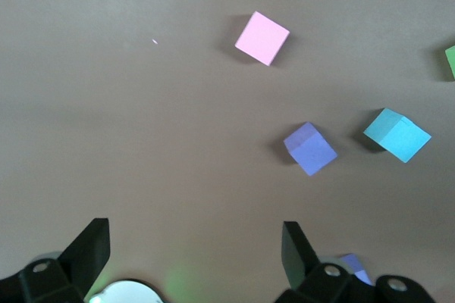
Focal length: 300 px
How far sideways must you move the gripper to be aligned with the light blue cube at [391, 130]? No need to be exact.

12 inches to the right

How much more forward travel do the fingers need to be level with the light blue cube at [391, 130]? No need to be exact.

Roughly 12 inches

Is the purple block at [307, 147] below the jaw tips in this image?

No

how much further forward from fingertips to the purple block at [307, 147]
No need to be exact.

Roughly 13 inches

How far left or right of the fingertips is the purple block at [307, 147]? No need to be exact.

6 inches to the right

